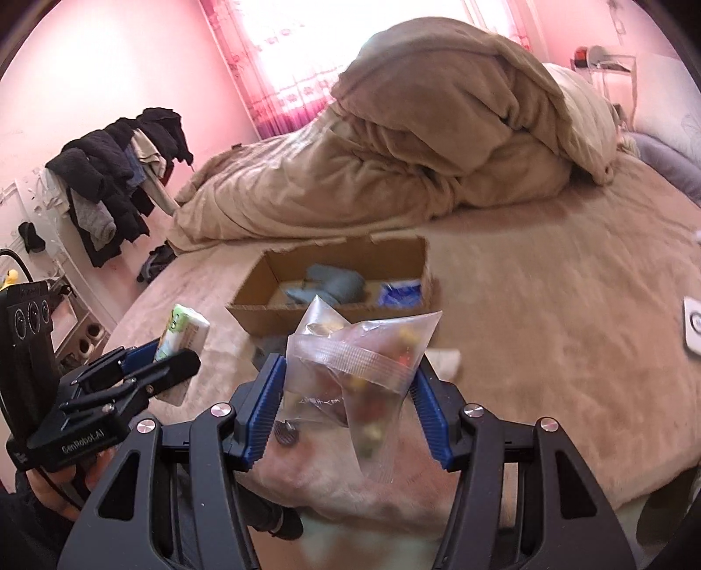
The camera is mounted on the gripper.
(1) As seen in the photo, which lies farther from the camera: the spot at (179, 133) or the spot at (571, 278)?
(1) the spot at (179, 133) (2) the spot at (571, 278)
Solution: 1
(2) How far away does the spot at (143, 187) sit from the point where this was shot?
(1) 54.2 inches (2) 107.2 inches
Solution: 1
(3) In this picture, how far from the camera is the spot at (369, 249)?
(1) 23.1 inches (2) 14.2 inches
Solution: 2
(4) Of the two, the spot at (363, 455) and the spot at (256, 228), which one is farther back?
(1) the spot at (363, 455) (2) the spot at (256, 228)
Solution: 2
